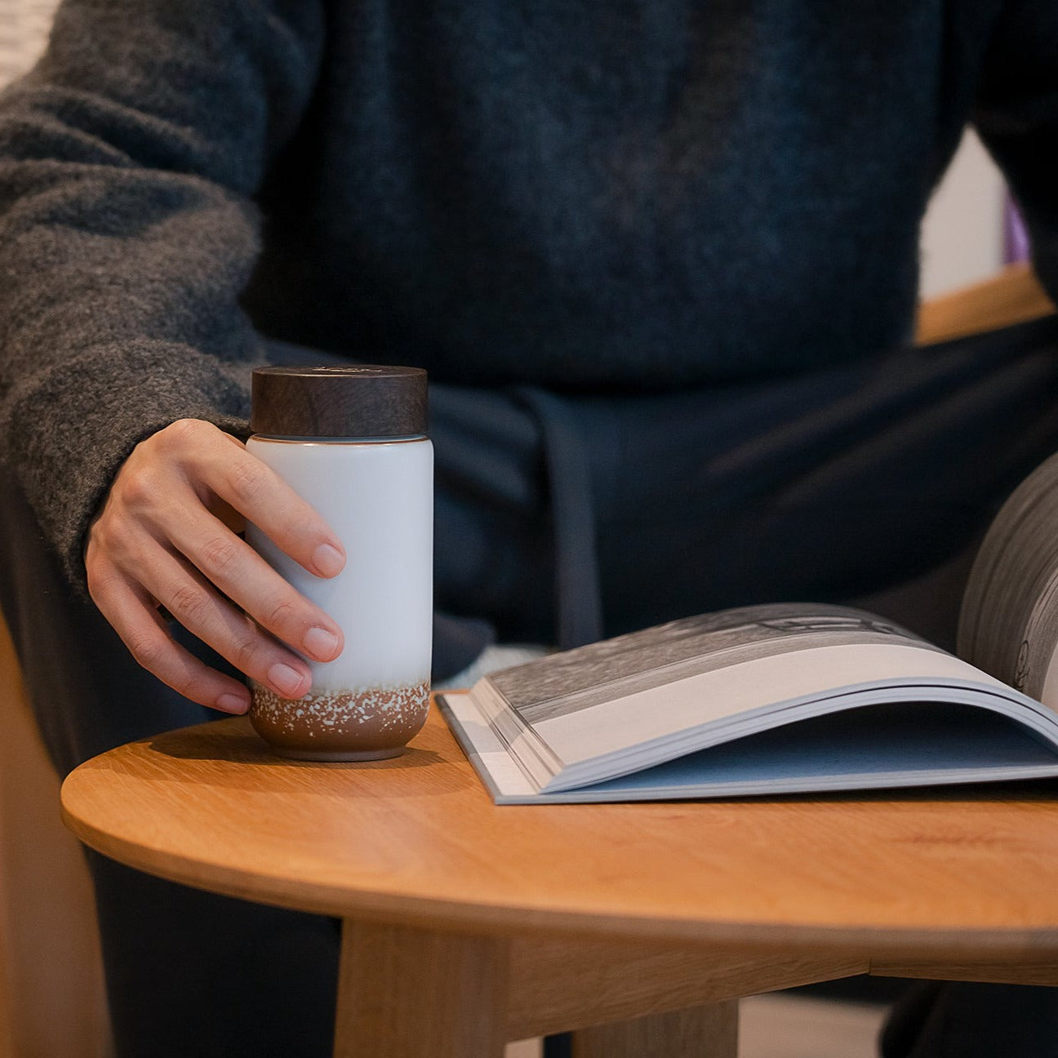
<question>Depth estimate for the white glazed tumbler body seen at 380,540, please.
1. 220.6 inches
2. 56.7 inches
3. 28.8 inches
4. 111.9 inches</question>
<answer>3</answer>
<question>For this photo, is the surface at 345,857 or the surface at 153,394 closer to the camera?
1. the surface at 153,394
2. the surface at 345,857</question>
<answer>2</answer>
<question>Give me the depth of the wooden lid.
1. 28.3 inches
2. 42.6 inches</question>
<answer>1</answer>
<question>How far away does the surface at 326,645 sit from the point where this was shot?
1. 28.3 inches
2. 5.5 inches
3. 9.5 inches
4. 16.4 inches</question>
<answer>1</answer>
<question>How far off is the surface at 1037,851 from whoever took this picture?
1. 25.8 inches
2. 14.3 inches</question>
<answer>1</answer>
